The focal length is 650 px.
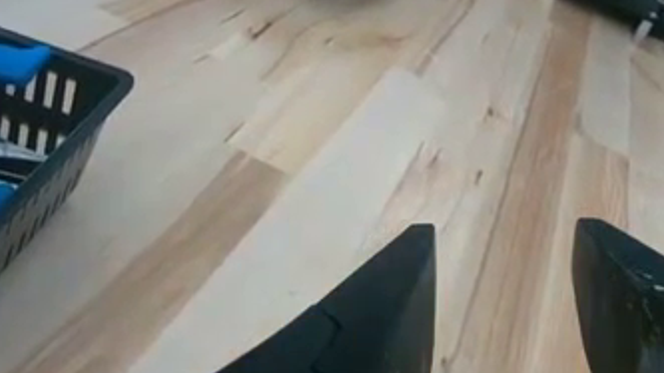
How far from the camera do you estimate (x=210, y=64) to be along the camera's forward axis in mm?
374

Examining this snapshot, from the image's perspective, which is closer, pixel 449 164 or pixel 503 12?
pixel 449 164

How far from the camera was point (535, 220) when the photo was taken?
344 mm

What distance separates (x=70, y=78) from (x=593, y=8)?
0.56 metres

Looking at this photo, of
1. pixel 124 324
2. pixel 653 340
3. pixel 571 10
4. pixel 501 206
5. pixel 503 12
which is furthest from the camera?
pixel 571 10

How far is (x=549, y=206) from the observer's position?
357 mm

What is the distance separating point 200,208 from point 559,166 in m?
0.22

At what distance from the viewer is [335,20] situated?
0.46m

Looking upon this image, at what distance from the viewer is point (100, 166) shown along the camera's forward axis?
0.969ft

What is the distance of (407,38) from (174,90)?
190 mm

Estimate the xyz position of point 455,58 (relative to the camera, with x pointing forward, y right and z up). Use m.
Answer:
(0.468, 0.092, 0.095)

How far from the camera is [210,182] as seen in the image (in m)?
0.30

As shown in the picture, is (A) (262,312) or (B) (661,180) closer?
(A) (262,312)

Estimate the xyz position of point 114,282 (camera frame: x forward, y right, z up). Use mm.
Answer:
(254, -76, -34)

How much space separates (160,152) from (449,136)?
165 millimetres

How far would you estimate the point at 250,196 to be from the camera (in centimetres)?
30.4

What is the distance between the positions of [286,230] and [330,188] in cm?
3.8

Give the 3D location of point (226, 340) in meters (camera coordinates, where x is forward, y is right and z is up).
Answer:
(0.246, -0.036, -0.054)

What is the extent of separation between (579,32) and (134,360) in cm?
50.6

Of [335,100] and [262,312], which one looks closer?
[262,312]

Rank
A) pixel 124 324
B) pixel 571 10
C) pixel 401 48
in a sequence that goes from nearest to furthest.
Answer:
1. pixel 124 324
2. pixel 401 48
3. pixel 571 10

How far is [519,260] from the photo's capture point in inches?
12.45

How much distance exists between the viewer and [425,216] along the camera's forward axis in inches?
12.76
